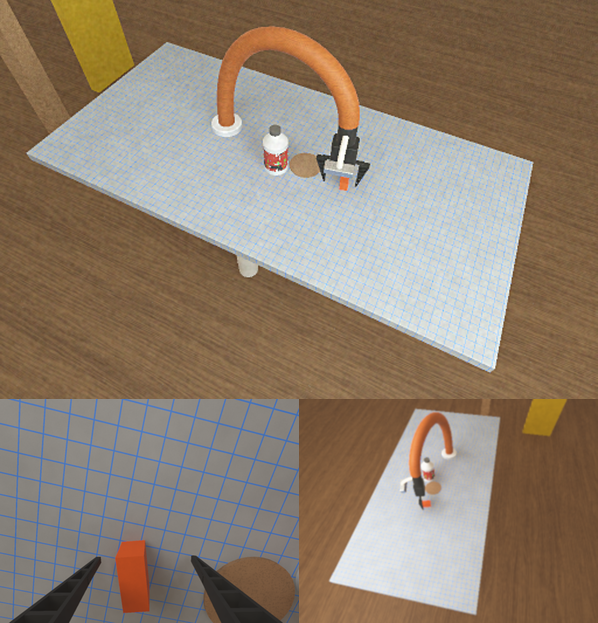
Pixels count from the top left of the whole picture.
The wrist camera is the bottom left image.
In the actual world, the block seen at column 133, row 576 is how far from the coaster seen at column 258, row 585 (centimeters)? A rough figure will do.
13 centimeters

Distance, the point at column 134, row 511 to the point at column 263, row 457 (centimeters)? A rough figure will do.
12 centimeters

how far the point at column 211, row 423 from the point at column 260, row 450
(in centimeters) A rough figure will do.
5 centimeters

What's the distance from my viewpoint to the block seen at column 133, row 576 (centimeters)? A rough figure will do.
12 centimeters

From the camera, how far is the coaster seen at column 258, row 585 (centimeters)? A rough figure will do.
15 centimeters

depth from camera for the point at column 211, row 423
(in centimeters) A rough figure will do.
12 centimeters

